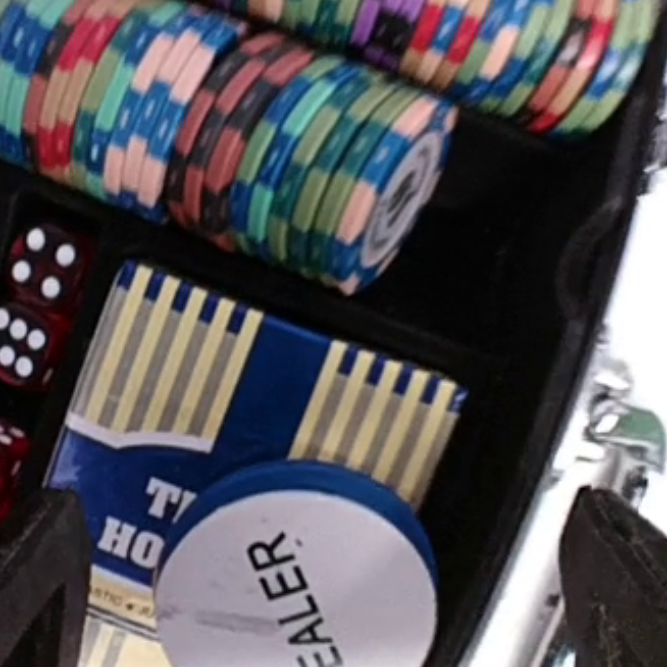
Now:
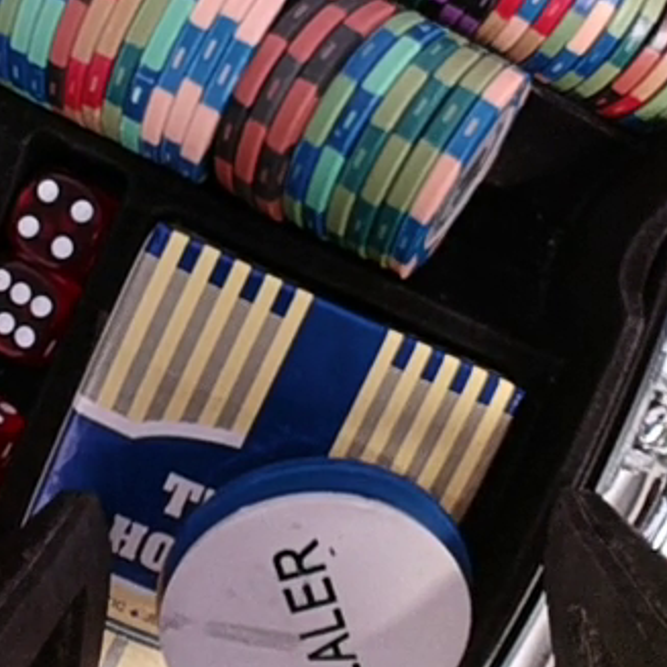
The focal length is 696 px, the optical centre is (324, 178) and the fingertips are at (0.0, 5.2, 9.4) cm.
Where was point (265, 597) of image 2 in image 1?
[244, 586]
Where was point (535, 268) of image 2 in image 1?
[485, 277]
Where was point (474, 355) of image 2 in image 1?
[417, 360]
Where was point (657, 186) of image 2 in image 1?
[589, 193]
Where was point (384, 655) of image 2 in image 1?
[357, 638]
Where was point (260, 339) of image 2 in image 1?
[219, 355]
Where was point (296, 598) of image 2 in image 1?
[272, 586]
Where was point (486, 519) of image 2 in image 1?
[444, 509]
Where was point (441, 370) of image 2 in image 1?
[384, 374]
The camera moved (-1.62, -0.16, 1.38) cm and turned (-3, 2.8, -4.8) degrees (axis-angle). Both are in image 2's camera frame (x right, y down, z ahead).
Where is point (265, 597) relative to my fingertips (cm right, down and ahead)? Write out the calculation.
Same point in image 1: (244, 586)
Lens distortion: too large to triangulate
Estimated depth ≈ 8.7 cm
Right of the camera ≈ -0.8 cm
Down from the camera ≈ 6.0 cm
From the fingertips = (right, down, depth) - fingertips = (-0.8, 6.0, 8.7) - (0.0, 5.2, 9.4) = (-0.8, 0.8, -0.7) cm
Would closing now pinch that exact spot? yes
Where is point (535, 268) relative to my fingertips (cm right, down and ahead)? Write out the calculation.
Same point in image 1: (485, 277)
Lens distortion: small
With the camera's turn undone = (485, 277) rotated by (3, -2.8, 4.8) degrees = (441, 251)
Parallax in x = 441 - 535 = -94 px
Pixels from centre = 441 - 324 = 117 px
Depth = (focal length * move right - pixels from centre * move ahead) / parallax = (696 * (-1.62) - 117 * 1.38) / (-94) = (-1127.52 - 161.46) / (-94) = -1288.98 / (-94) = 13.7 cm
Right of the camera = (x - centre x) * depth / focal length = (535 - 324) * 13.7 / 696 = 4.2 cm
Down from the camera = (y - centre y) * depth / focal length = (268 - 178) * 13.7 / 696 = 1.8 cm
From the fingertips = (right, down, depth) - fingertips = (4.2, 1.8, 13.7) - (0.0, 5.2, 9.4) = (4.2, -3.4, 4.3) cm
Would closing now pinch that exact spot? no
